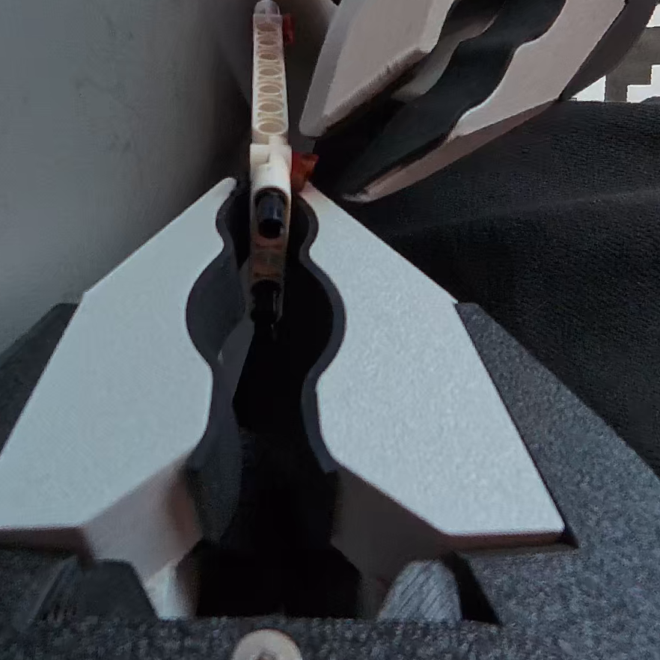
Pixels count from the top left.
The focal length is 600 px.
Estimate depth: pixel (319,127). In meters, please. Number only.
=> 0.110
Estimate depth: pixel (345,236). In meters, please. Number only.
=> 0.112
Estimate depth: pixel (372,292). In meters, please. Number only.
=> 0.100
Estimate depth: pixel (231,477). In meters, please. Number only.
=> 0.086
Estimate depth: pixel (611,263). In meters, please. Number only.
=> 0.205
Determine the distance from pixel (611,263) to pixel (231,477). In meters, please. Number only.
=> 0.164
